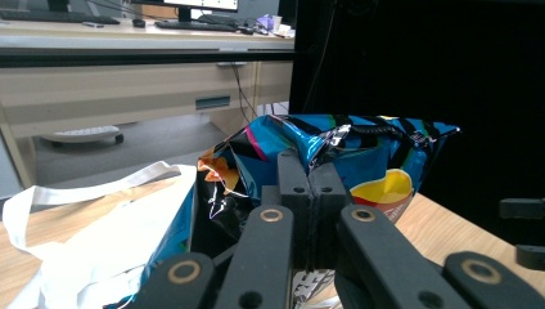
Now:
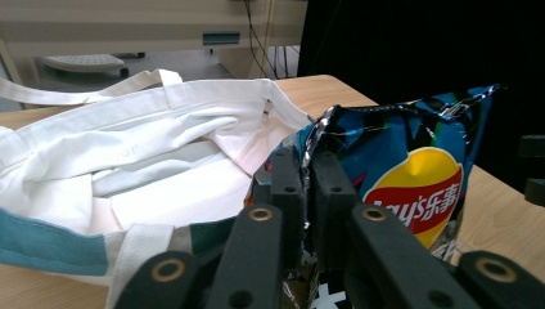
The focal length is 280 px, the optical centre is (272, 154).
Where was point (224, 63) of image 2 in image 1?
[215, 122]
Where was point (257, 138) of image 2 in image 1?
hidden
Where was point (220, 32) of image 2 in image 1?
[212, 97]
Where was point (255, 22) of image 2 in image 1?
[243, 85]
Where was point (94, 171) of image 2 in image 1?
[128, 270]
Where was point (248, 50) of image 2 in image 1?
[238, 110]
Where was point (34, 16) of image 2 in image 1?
[39, 99]
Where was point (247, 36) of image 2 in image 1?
[237, 98]
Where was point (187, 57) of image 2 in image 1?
[179, 118]
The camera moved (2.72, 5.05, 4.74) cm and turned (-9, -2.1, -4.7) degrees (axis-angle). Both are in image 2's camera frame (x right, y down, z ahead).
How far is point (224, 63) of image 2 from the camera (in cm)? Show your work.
In image 1: (215, 122)
Lens distortion: small
With the camera's turn undone = (215, 122) rotated by (9, 2.1, 4.7) degrees = (229, 72)
Shift in y = 72 − 63 = 9 px, too small to triangulate
Depth ≈ 201.1 cm
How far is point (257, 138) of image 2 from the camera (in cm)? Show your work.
In image 1: hidden, so can't triangulate
Depth ≈ 37.9 cm
